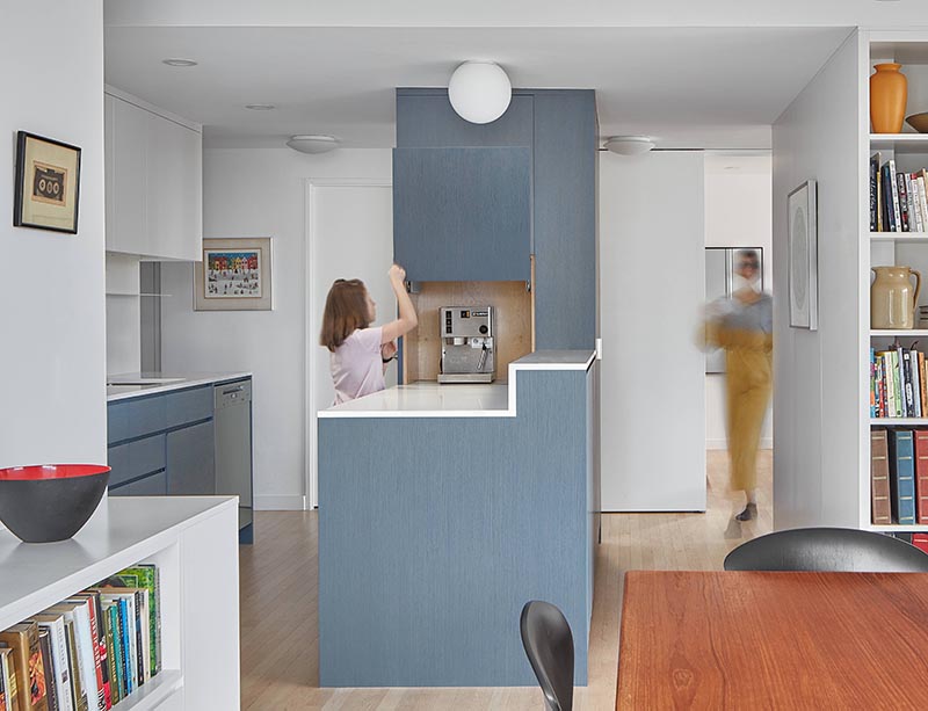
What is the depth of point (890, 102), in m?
4.09
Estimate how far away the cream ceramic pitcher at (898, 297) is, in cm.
407.8
